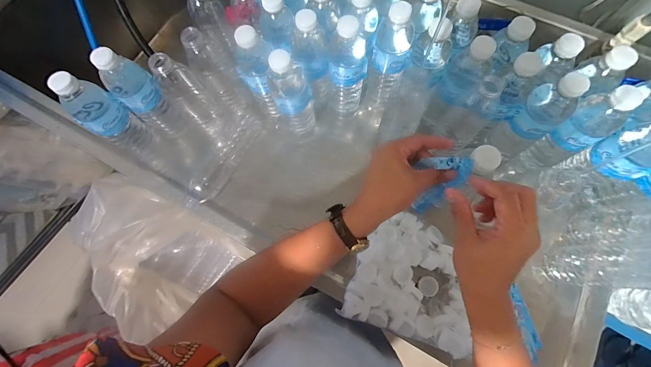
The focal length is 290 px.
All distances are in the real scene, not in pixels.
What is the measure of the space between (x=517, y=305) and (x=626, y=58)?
38.4 centimetres

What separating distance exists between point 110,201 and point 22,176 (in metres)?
0.690

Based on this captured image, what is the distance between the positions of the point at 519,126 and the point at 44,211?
1.908 m

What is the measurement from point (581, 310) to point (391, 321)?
0.315m

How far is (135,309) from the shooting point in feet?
2.572

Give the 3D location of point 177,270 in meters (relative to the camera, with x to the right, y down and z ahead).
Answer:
(-0.499, 0.294, 0.994)

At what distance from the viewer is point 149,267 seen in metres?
0.931

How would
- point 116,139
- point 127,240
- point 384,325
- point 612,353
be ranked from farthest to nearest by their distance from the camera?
point 612,353, point 127,240, point 116,139, point 384,325

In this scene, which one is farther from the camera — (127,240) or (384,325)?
(127,240)

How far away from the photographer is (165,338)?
0.934 feet

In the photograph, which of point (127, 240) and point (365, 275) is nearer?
point (365, 275)

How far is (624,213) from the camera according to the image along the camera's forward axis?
48.2 cm

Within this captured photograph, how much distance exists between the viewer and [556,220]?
535 millimetres

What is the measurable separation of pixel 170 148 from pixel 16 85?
0.421 metres

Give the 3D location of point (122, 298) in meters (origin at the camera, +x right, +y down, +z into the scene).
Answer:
(-0.510, 0.288, 0.739)

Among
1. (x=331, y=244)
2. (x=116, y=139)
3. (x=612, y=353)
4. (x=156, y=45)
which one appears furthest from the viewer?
(x=612, y=353)

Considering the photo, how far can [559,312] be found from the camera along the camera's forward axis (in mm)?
479

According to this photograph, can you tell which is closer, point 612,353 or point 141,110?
point 141,110

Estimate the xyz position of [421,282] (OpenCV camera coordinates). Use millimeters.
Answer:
(163, 168, 499)

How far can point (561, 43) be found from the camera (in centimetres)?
39.7

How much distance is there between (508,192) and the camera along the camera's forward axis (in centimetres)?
28.2

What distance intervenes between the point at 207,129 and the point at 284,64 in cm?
24.3

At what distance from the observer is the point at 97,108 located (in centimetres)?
51.6
